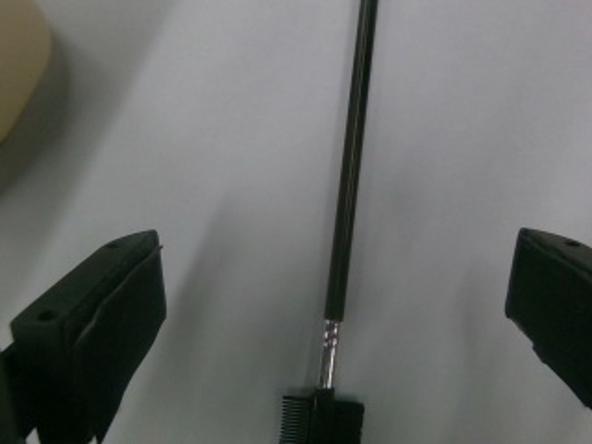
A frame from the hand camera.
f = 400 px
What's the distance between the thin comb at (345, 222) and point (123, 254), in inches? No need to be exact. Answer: It's about 3 in.
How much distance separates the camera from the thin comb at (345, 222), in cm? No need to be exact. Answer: About 13 cm.
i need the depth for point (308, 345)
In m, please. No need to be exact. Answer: The camera is 0.13 m from point (308, 345).
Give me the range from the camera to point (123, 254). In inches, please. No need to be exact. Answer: Roughly 3 in from the viewpoint.
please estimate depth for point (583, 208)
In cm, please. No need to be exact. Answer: Close to 13 cm.
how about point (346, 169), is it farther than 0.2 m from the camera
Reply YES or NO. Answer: NO
